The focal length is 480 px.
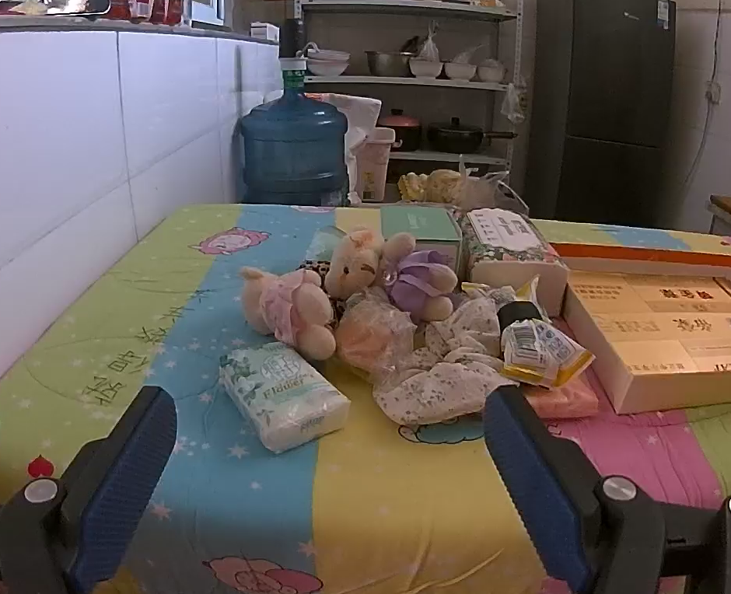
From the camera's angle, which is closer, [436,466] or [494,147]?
[436,466]

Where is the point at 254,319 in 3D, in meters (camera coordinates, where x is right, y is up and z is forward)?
(-0.081, -0.017, 0.346)

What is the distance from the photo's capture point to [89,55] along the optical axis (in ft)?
1.280

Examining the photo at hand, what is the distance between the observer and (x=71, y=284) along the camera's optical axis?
404 mm

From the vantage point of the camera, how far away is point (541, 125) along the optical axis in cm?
205.9

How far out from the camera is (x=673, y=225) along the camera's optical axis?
1.991 metres

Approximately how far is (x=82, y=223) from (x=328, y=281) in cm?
27.0

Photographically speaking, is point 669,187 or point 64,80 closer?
point 64,80

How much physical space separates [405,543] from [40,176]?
0.399 m

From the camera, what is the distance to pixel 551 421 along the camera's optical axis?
0.286 meters

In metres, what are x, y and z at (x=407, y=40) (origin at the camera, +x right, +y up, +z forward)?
(0.215, 1.213, 2.040)

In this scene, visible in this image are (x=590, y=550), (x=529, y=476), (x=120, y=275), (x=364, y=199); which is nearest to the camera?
(x=590, y=550)

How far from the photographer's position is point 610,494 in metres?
0.075

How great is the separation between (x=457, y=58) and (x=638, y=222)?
3.743ft

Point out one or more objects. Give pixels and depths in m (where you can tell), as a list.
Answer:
- cream bunny [353, 264]: 0.347 m
- tissue pack [281, 396]: 0.263 m
- blue water jug [294, 148]
- shelf rack [406, 30]: 2.015 m
- pink plush bear [286, 310]: 0.306 m
- floral cloth [433, 384]: 0.275 m

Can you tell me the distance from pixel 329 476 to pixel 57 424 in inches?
7.02

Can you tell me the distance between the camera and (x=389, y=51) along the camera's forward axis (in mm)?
2068

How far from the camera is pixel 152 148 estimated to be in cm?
58.8
